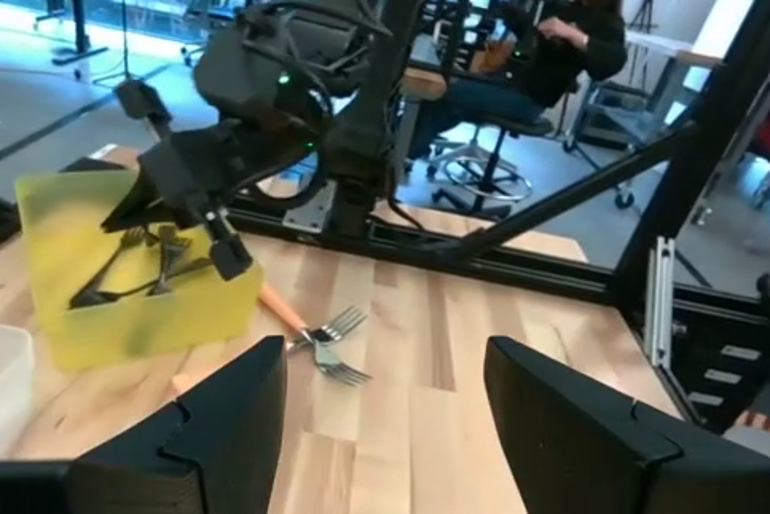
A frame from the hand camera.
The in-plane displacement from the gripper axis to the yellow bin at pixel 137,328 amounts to 6.9 in left and 5.2 in down.
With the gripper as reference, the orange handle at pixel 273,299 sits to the left.
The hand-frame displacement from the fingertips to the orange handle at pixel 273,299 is 3.2 in left, 6.1 in down and 15.4 in forward.
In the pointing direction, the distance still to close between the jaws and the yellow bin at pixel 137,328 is 11.1 in.
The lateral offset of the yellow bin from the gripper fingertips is 6.9 in left.
